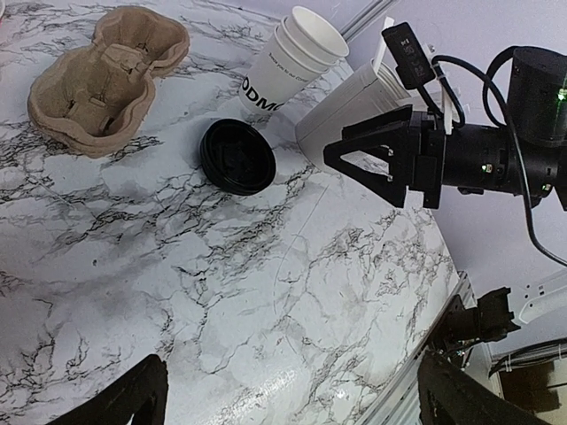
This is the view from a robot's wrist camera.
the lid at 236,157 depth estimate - 33 centimeters.
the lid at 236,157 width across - 9 centimeters.
